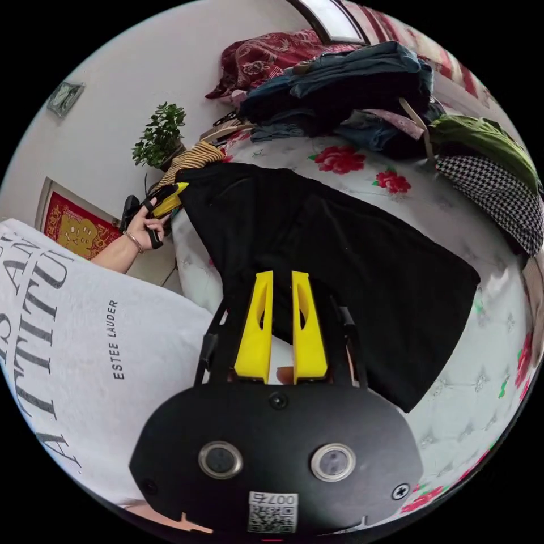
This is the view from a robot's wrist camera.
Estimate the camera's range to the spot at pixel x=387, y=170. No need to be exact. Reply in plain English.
The camera sees the spot at pixel x=387, y=170 at a depth of 30 cm.

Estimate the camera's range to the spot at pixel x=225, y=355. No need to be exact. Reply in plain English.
The camera sees the spot at pixel x=225, y=355 at a depth of 7 cm.

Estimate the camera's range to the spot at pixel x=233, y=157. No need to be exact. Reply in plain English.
The camera sees the spot at pixel x=233, y=157 at a depth of 65 cm.

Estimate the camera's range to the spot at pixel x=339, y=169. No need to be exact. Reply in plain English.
The camera sees the spot at pixel x=339, y=169 at a depth of 37 cm.

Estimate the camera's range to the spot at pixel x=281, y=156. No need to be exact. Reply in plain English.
The camera sees the spot at pixel x=281, y=156 at a depth of 50 cm.

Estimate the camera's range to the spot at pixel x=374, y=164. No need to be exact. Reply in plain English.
The camera sees the spot at pixel x=374, y=164 at a depth of 33 cm.

